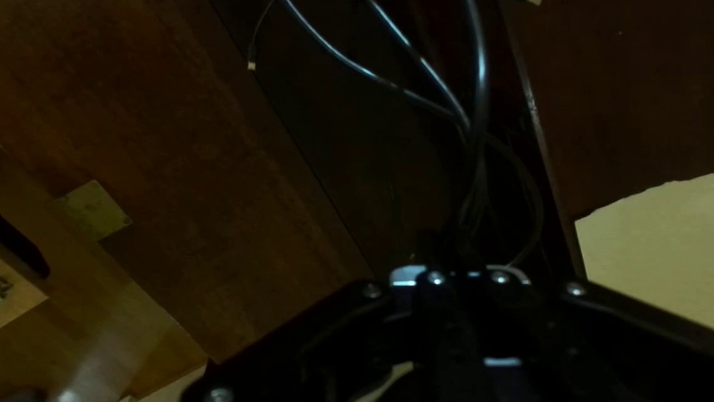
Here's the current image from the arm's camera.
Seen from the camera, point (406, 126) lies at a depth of 67.3 centimetres.
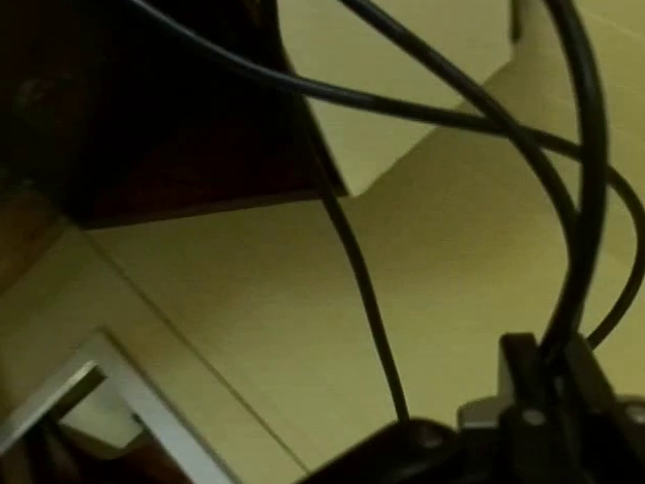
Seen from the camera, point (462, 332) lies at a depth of 107.5 centimetres.
